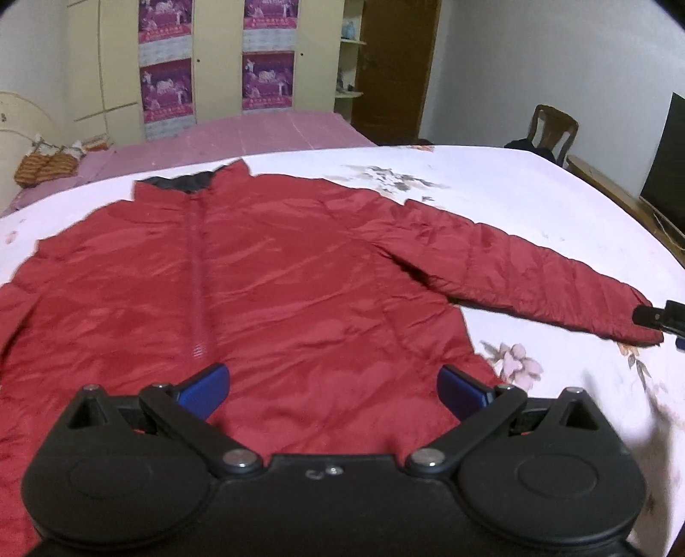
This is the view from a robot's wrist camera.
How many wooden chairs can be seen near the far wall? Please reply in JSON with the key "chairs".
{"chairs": 1}
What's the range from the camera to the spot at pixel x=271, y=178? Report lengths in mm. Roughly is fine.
430 mm.
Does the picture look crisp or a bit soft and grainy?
A bit soft and grainy
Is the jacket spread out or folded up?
Spread out
